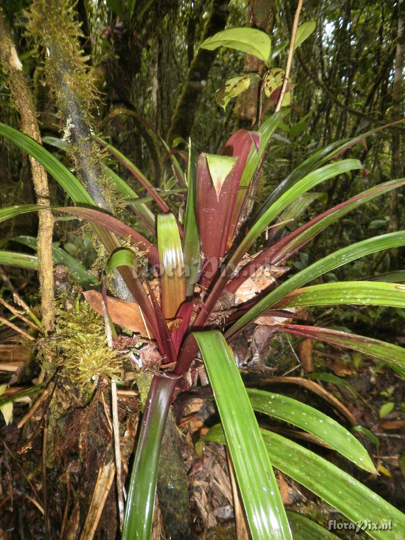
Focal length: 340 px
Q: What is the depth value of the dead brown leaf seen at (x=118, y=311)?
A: It's about 564 mm away.
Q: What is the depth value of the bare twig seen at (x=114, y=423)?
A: It's about 512 mm away.
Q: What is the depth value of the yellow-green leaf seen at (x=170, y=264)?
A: It's about 529 mm away.
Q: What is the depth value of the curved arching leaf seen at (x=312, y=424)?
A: It's about 455 mm away.
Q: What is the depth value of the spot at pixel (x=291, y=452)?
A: It's about 462 mm away.
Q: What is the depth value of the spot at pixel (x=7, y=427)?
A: It's about 652 mm away.
